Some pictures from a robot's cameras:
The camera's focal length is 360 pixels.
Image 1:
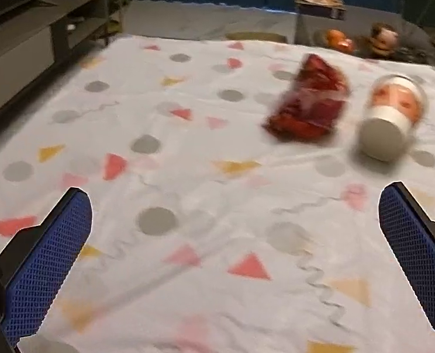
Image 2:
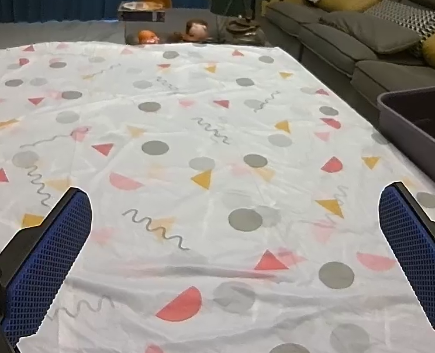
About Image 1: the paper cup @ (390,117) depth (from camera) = 31 cm
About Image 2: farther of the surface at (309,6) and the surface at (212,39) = the surface at (309,6)
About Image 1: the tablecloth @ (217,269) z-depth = 25 cm
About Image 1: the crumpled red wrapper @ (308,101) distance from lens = 35 cm
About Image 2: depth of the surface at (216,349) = 23 cm
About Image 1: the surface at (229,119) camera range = 40 cm
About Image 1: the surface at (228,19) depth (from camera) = 264 cm
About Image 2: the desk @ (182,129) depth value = 46 cm
